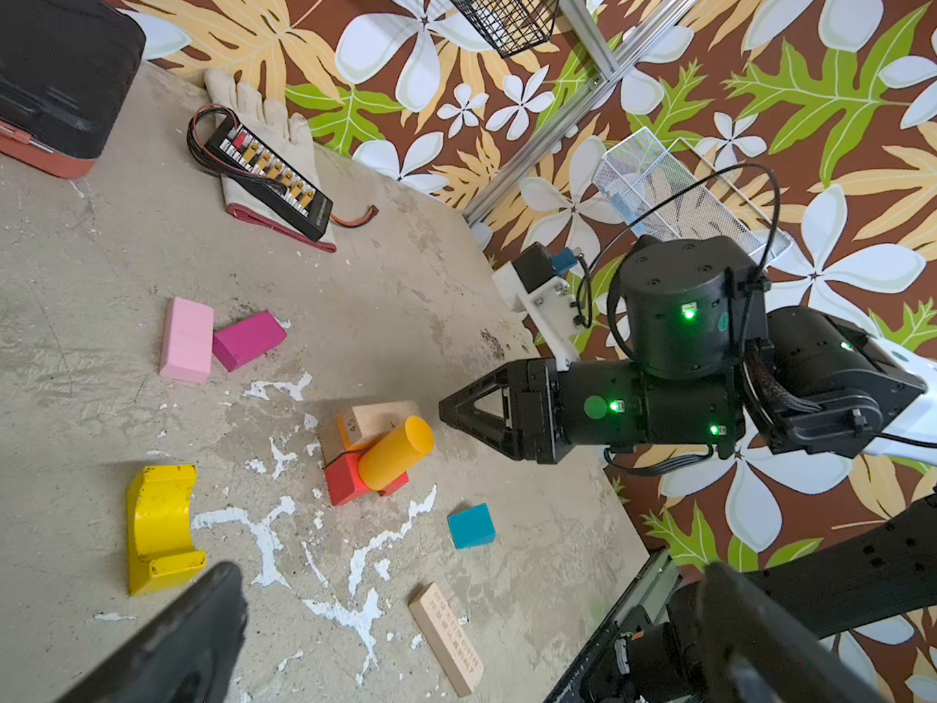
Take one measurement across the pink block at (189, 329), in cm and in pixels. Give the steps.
Actual size: about 6.2 cm
Endpoints: (183, 381), (193, 301)
Apparent size = sqrt((193 - 183)^2 + (381 - 301)^2) = 81 px
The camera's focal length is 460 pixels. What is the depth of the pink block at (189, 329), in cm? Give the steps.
Distance from the camera = focal length * actual size / apparent size = 460 * 6.2 / 81 = 35.2 cm
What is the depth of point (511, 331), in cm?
83.4
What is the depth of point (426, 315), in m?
0.641
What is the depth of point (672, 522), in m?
0.777
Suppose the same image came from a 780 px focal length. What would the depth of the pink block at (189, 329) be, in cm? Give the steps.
Distance from the camera = focal length * actual size / apparent size = 780 * 6.2 / 81 = 59.7 cm
